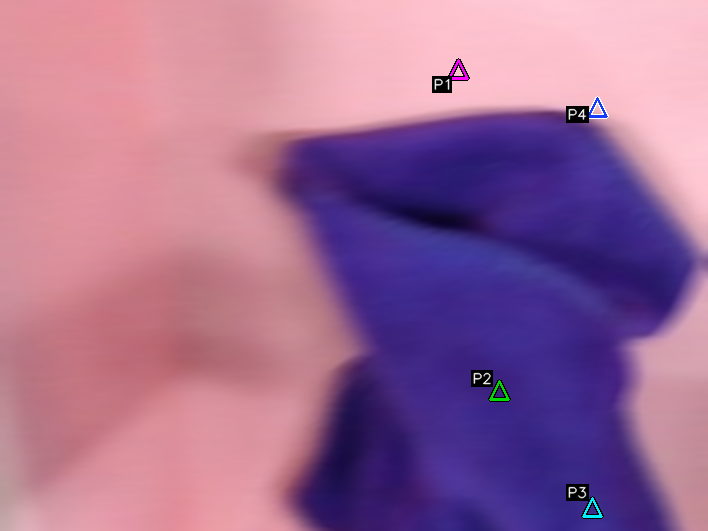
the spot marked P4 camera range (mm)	271
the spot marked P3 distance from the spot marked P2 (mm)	37
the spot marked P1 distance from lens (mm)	271
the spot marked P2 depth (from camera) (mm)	254
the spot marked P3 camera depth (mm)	250
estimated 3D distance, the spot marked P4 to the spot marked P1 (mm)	37
